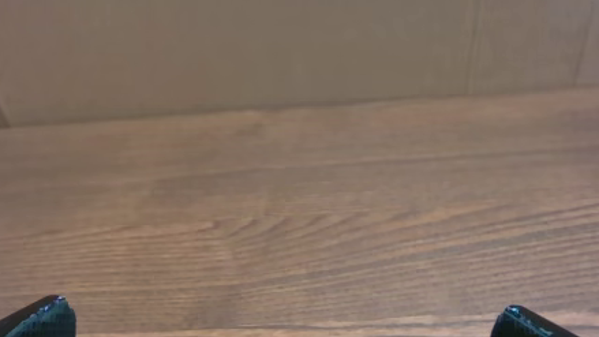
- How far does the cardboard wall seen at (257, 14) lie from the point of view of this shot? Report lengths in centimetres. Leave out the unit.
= 55.3
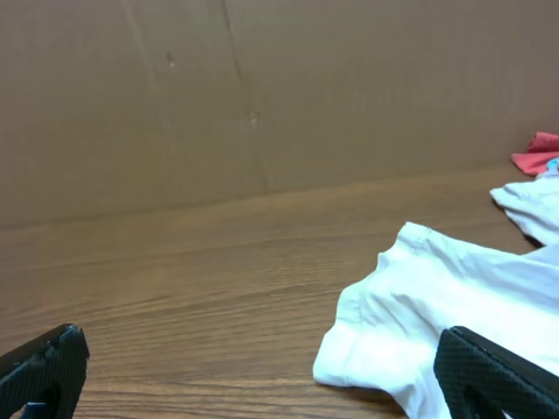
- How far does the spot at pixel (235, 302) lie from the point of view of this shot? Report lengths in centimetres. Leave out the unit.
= 40.4
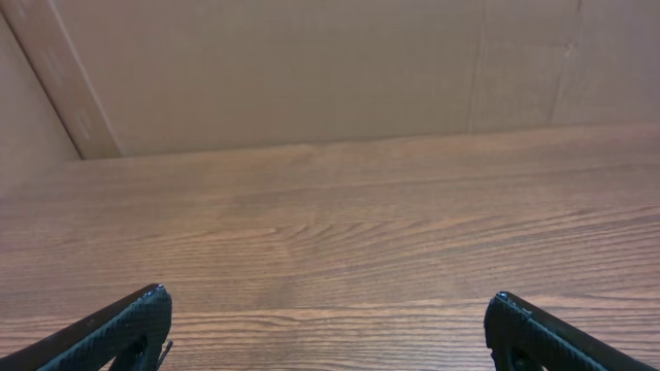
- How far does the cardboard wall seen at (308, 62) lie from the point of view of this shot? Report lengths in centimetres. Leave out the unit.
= 54.7
